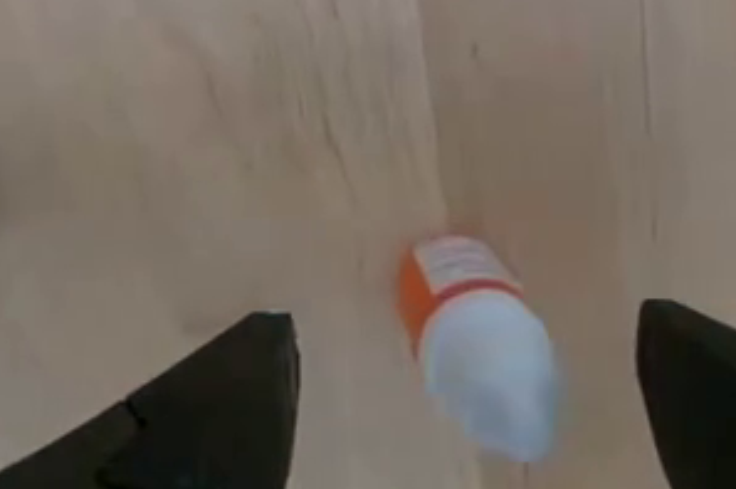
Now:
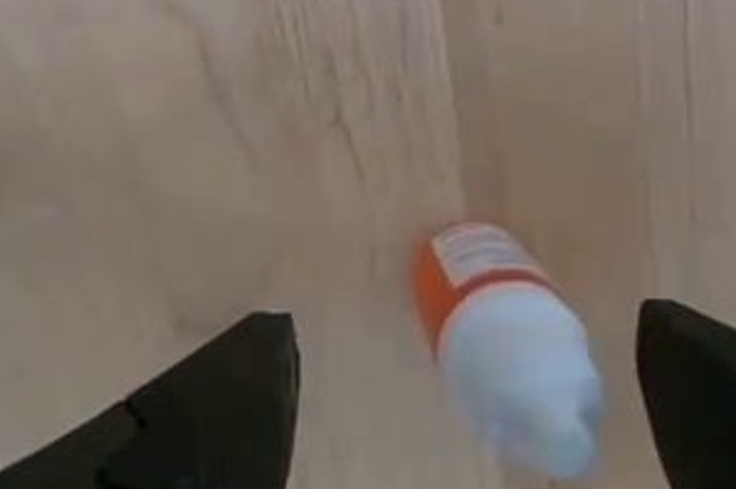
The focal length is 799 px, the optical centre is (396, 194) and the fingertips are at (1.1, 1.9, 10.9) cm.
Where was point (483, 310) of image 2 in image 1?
[458, 316]
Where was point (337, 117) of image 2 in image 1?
[328, 137]
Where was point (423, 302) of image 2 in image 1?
[405, 308]
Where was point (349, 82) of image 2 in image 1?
[339, 106]
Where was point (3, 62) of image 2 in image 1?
[25, 89]
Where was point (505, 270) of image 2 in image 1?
[479, 279]
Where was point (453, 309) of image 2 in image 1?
[431, 315]
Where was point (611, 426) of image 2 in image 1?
[569, 419]
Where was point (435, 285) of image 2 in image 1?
[417, 292]
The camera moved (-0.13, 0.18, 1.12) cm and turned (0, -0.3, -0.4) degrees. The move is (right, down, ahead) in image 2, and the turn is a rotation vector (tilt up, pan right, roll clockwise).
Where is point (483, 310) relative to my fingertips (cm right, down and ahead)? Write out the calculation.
Match in image 1: (458, 316)
Lens distortion: small
Corrected for the turn = (458, 316) rotated by (0, 0.3, 0.4) degrees = (461, 316)
Parallax in x = 461 - 483 = -22 px
Pixels from centre = 461 - 396 = 65 px
Depth = (focal length · move right - pixels from centre · move ahead) / parallax = (799 · (-0.13) - 65 · 1.12) / (-22) = (-103.87 - 72.8) / (-22) = -176.67 / (-22) = 8.0 cm
Right of the camera = (x - centre x) · depth / focal length = (483 - 396) · 8.0 / 799 = 0.9 cm
Down from the camera = (y - centre y) · depth / focal length = (310 - 194) · 8.0 / 799 = 1.2 cm
Offset = (right, down, depth) - fingertips = (0.9, 1.2, 8.0) - (1.1, 1.9, 10.9) = (-0.2, -0.7, -2.9) cm
Between the fingers? maybe
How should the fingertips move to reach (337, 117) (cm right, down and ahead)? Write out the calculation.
Match in image 1: (328, 137)
Lens distortion: small
Corrected for the turn = (328, 137) rotated by (0, 0.3, 0.4) degrees = (333, 137)
Parallax in y = 137 - 117 = 20 px
Pixels from centre = 137 - 194 = -57 px
Depth = (focal length · move down - pixels from centre · move ahead) / parallax = (799 · 0.18 - (-57) · 1.12) / 20 = (143.82 - (-63.84)) / 20 = 207.66 / 20 = 10.4 cm
Right of the camera = (x - centre x) · depth / focal length = (337 - 396) · 10.4 / 799 = -0.8 cm
Down from the camera = (y - centre y) · depth / focal length = (117 - 194) · 10.4 / 799 = -1.0 cm
Offset = (right, down, depth) - fingertips = (-0.8, -1.0, 10.4) - (1.1, 1.9, 10.9) = (-1.9, -2.9, -0.5) cm
Between the fingers? no
